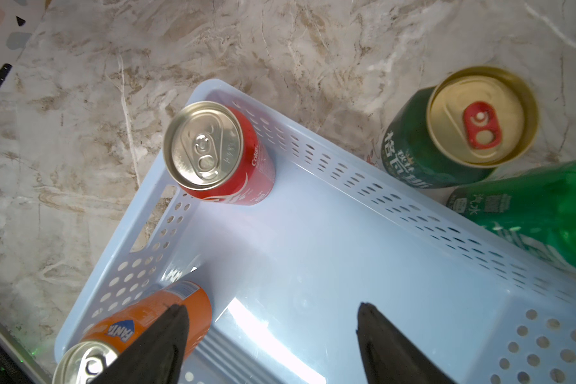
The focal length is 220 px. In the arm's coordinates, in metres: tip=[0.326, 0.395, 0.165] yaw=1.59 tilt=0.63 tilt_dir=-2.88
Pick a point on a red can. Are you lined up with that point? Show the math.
Red can: at (220, 166)
Going straight down, the gripper lands at: (296, 262)
Error right in the image ≈ -0.039 m
Error up in the image ≈ 0.071 m
Image right, in the arm's axes = (cos(yaw), sin(yaw)) = (cos(1.59), sin(1.59)) = (-0.019, 1.000)
Image up, in the arm's axes = (-sin(yaw), cos(yaw)) = (-1.000, -0.019)
Move = error right × image right + error up × image up = -0.039 × (-0.019, 1.000) + 0.071 × (-1.000, -0.019) = (-0.070, -0.040) m
Goal = tip + move = (0.326, 0.395) + (-0.070, -0.040) = (0.256, 0.355) m
Length of the move = √((-0.070)² + (-0.040)²) = 0.081 m
Lined up (within 0.02 m)? 0.081 ≥ 0.02, so no
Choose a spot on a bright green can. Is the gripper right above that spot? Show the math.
Bright green can: at (466, 125)
Going straight down, the gripper lands at: (296, 262)
Error right in the image ≈ 0.103 m
Error up in the image ≈ 0.088 m
Image right, in the arm's axes = (cos(yaw), sin(yaw)) = (cos(1.59), sin(1.59)) = (-0.019, 1.000)
Image up, in the arm's axes = (-sin(yaw), cos(yaw)) = (-1.000, -0.019)
Move = error right × image right + error up × image up = 0.103 × (-0.019, 1.000) + 0.088 × (-1.000, -0.019) = (-0.090, 0.101) m
Goal = tip + move = (0.326, 0.395) + (-0.090, 0.101) = (0.236, 0.496) m
Length of the move = √((-0.090)² + 0.101²) = 0.135 m
Lined up (within 0.02 m)? 0.135 ≥ 0.02, so no
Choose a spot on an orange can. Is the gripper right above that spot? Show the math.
Orange can: at (117, 331)
Going straight down, the gripper lands at: (296, 262)
Error right in the image ≈ -0.112 m
Error up in the image ≈ -0.030 m
Image right, in the arm's axes = (cos(yaw), sin(yaw)) = (cos(1.59), sin(1.59)) = (-0.019, 1.000)
Image up, in the arm's axes = (-sin(yaw), cos(yaw)) = (-1.000, -0.019)
Move = error right × image right + error up × image up = -0.112 × (-0.019, 1.000) + (-0.030) × (-1.000, -0.019) = (0.032, -0.111) m
Goal = tip + move = (0.326, 0.395) + (0.032, -0.111) = (0.358, 0.284) m
Length of the move = √(0.032² + (-0.111)²) = 0.116 m
Lined up (within 0.02 m)? 0.116 ≥ 0.02, so no
